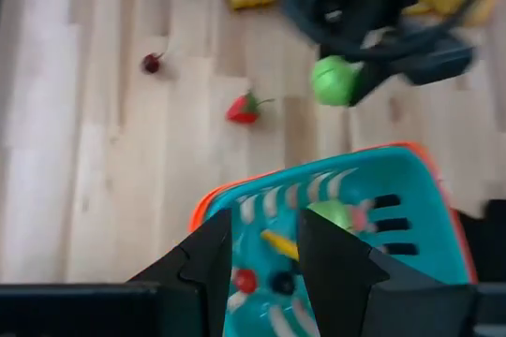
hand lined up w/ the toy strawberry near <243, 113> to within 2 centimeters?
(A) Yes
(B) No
A
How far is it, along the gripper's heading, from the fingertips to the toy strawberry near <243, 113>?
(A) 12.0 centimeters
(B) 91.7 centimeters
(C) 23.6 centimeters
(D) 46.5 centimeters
C
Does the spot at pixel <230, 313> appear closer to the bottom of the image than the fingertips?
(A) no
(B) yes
B
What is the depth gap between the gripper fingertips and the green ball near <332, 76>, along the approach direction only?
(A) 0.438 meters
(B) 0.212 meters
B
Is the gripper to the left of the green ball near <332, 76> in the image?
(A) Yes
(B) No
A
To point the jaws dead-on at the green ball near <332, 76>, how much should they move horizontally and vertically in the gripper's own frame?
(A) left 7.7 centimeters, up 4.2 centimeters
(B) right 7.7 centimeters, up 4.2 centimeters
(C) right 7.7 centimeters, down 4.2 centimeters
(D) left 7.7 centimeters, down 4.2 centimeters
B
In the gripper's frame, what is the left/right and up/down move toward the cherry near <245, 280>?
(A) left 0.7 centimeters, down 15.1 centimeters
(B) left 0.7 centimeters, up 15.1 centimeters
A
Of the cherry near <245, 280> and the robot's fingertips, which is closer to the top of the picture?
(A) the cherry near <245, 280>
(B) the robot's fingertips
B
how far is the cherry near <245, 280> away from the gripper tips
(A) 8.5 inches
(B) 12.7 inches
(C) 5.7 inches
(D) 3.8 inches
A
